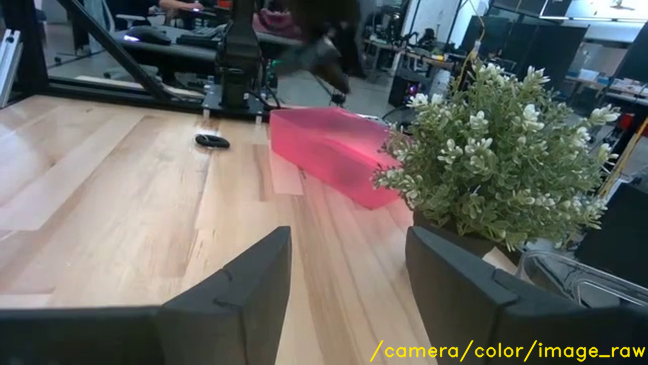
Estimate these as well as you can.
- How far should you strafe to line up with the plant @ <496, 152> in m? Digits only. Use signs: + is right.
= 0.119
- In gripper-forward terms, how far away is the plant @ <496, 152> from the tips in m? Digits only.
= 0.138
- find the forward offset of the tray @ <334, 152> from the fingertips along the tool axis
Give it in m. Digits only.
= 0.375
